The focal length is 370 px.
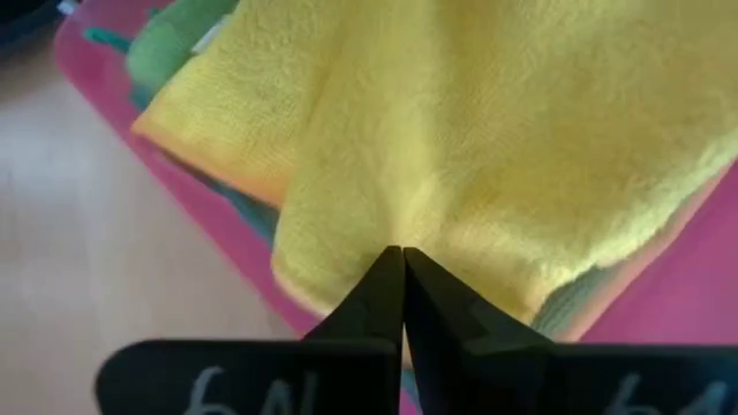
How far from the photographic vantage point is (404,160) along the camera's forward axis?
0.125m

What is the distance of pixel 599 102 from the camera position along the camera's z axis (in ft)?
0.408

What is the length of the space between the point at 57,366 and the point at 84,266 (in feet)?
0.180

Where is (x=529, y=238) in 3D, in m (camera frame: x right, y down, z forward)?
(0.052, 0.010, 0.119)

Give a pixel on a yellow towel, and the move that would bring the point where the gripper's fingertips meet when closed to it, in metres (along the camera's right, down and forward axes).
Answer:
[461, 115], offset (0.023, -0.050, 0.023)

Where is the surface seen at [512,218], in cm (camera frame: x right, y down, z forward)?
(4.8, 0.4, 12.1)

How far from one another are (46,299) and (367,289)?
0.238 m

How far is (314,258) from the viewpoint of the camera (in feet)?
0.401

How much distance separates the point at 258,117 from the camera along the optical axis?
13.5 centimetres

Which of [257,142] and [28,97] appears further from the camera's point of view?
[28,97]

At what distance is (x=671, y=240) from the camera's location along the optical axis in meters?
0.149

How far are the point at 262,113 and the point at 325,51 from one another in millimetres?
32

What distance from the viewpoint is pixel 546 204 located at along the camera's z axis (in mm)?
121

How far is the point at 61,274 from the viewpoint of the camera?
0.721ft

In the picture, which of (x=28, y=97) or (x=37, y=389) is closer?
(x=37, y=389)

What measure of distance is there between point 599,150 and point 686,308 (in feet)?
0.257

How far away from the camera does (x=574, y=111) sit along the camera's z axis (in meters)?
0.126

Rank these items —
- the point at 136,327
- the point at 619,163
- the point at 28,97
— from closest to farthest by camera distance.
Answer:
the point at 619,163 → the point at 136,327 → the point at 28,97

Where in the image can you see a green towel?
[174, 47]
